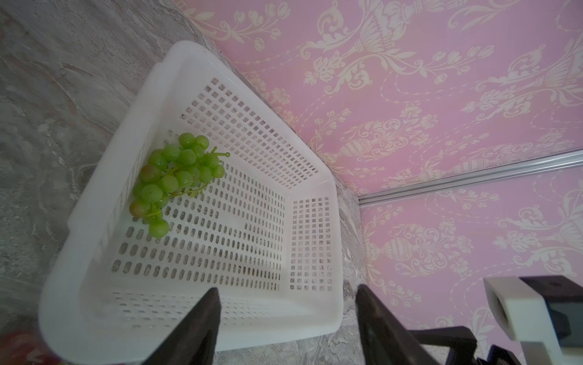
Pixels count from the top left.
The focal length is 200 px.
Straight-line range from the fingertips to the white basket @ (252, 241): 27.2 cm.
